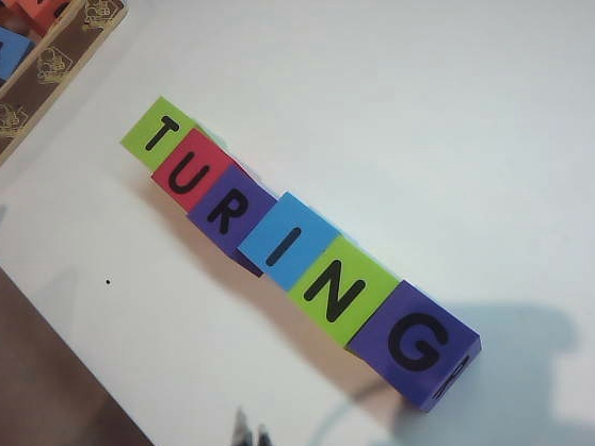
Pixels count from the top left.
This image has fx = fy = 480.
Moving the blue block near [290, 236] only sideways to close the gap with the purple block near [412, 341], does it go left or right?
right
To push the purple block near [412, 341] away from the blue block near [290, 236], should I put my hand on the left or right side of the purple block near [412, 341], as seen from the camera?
left
